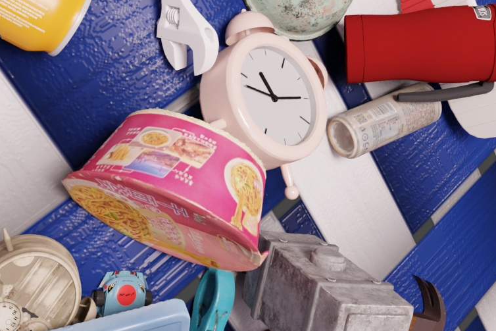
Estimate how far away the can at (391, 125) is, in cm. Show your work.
Edge pixels: (333, 149), (441, 102)
Actual size ≈ 13.7 cm
Size in the image = √((441 - 333)² + (149 - 102)²) = 118 px
Focal length ≈ 600 px
Depth = focal length · actual size / size in the image = 600 · 13.7 / 118 = 69.7 cm
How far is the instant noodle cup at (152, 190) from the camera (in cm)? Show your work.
Edge pixels: (71, 173), (262, 263)
Actual size ≈ 18.5 cm
Size in the image = √((262 - 71)² + (263 - 173)²) = 211 px
Depth = focal length · actual size / size in the image = 600 · 18.5 / 211 = 52.6 cm
